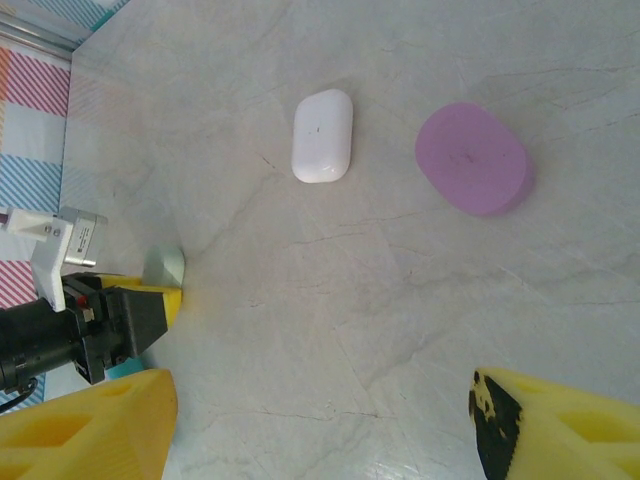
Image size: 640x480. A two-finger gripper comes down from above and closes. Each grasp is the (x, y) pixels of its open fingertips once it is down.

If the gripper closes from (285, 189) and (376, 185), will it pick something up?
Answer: No

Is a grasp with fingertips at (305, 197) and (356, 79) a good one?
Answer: Yes

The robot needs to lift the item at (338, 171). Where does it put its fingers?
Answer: [[287, 148], [380, 131]]

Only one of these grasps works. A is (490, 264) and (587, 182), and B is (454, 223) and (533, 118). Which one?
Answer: B

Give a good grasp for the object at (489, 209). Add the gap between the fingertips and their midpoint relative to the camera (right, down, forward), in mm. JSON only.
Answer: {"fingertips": [[435, 210], [530, 113]], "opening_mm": 63, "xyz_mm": [83, -38, 197]}

